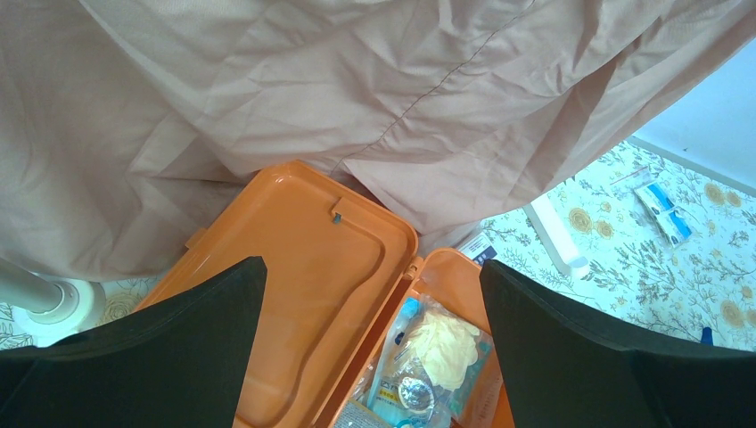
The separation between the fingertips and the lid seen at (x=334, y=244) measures 19 cm.
